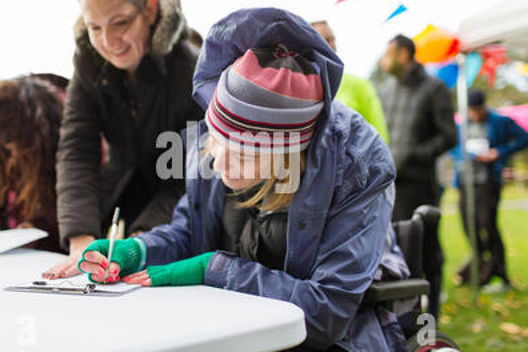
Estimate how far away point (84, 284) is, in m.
0.948
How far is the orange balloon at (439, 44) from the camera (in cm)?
344.7
